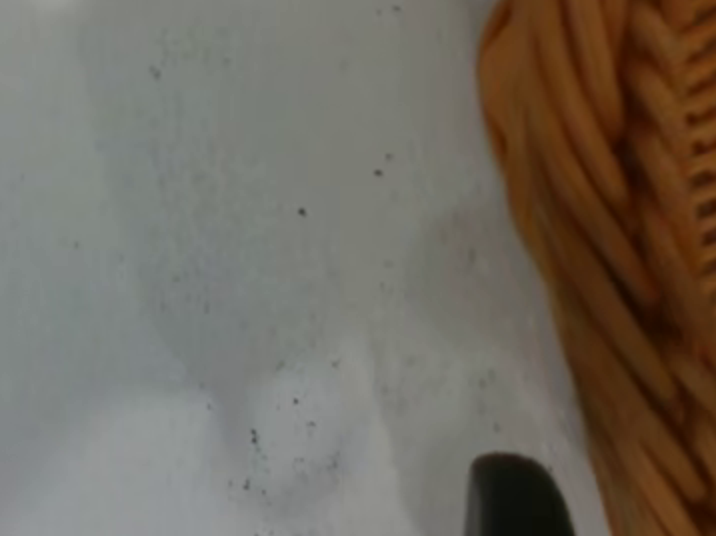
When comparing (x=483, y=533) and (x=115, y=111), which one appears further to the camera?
(x=115, y=111)

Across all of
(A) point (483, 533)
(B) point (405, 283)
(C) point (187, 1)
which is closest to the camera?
(A) point (483, 533)

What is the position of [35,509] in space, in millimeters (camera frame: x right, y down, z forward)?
(-57, 42, 213)

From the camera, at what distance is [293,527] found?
23.0cm

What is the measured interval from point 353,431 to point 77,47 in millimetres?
86

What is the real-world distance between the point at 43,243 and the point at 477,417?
8.9cm

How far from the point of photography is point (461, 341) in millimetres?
231

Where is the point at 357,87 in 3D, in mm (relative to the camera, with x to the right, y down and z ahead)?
(0, -31, 211)

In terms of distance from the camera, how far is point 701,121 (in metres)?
0.214

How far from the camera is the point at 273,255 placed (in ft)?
0.704

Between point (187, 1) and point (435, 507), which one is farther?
point (435, 507)

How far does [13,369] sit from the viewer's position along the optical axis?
0.673ft

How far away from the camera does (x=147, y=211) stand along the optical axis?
0.205 m

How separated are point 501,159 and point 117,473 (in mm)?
88

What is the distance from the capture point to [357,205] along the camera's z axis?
8.54 inches

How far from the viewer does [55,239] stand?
20.2cm

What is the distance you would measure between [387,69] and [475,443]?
7.5 cm

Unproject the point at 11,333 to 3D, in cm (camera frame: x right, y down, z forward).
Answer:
(-5.8, 1.1, 20.3)

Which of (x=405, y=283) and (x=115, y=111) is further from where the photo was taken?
(x=405, y=283)

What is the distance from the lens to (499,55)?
20.7 centimetres

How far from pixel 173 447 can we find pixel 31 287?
39mm

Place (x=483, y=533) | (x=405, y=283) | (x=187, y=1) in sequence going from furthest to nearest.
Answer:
1. (x=405, y=283)
2. (x=187, y=1)
3. (x=483, y=533)

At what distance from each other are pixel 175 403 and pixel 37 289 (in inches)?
1.27
